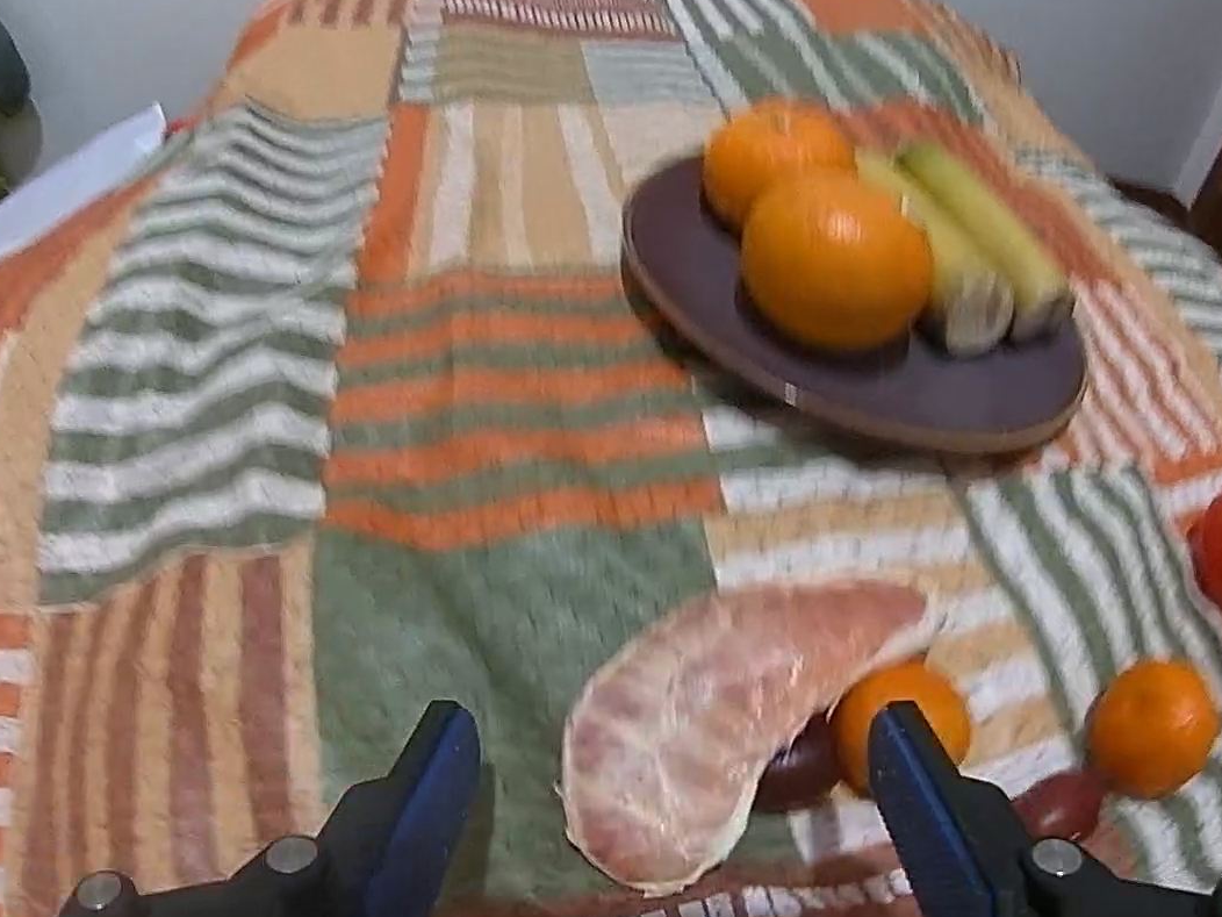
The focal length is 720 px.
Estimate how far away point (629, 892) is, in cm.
12.5
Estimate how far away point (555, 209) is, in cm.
28.7
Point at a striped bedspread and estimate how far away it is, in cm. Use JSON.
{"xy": [326, 432], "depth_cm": 20.3}
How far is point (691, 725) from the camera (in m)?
0.14
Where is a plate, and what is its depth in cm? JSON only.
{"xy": [1005, 401], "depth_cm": 23.9}
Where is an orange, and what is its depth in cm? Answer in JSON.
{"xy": [1152, 726], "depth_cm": 14.8}
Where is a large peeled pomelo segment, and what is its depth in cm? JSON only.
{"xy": [669, 737], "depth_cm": 14.0}
